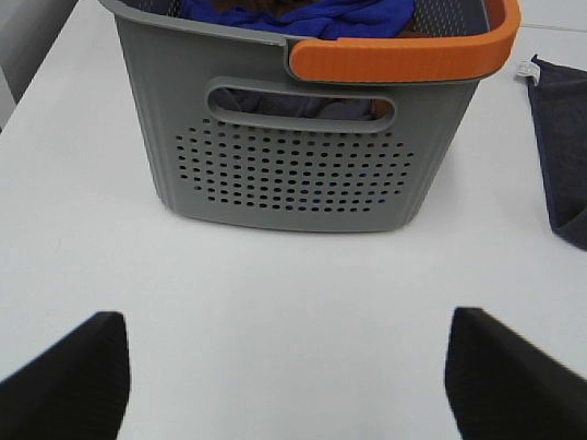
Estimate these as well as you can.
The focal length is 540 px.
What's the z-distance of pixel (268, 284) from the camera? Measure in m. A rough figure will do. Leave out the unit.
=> 0.42
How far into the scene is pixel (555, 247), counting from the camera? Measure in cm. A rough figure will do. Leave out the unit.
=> 47
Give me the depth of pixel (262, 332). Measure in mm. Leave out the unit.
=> 397
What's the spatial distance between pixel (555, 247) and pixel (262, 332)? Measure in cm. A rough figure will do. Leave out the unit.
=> 26
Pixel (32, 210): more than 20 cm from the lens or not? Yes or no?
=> yes
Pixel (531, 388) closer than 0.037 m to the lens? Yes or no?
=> no
